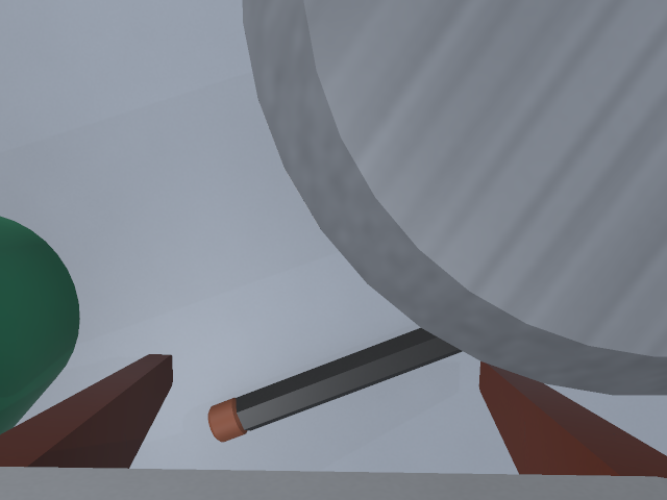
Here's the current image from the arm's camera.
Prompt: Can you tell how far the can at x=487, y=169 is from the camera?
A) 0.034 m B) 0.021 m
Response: A

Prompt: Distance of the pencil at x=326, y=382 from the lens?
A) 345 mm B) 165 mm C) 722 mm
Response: B

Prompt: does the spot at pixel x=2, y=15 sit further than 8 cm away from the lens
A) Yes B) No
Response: A

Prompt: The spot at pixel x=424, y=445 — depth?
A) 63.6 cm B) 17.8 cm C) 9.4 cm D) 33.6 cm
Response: B

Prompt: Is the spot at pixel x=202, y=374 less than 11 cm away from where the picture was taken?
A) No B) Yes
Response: A

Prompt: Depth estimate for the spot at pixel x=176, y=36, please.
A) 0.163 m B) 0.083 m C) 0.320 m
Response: A

